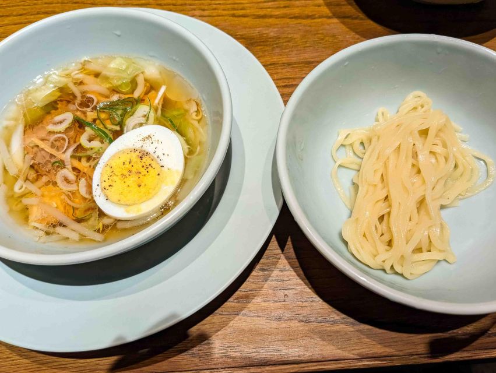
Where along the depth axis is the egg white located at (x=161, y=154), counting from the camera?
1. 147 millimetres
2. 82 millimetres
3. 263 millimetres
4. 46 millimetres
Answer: 3
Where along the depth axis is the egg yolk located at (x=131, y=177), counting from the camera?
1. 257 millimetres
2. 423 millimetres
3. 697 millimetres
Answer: 1
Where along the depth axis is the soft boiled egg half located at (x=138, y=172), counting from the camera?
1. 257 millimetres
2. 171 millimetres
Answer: 1
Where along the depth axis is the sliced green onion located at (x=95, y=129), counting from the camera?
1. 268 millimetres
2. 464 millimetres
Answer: 1
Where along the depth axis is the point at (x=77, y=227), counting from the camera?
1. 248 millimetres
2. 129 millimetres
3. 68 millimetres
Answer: 1
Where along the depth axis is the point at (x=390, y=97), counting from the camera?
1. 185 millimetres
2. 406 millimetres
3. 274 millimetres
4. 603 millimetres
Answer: 3
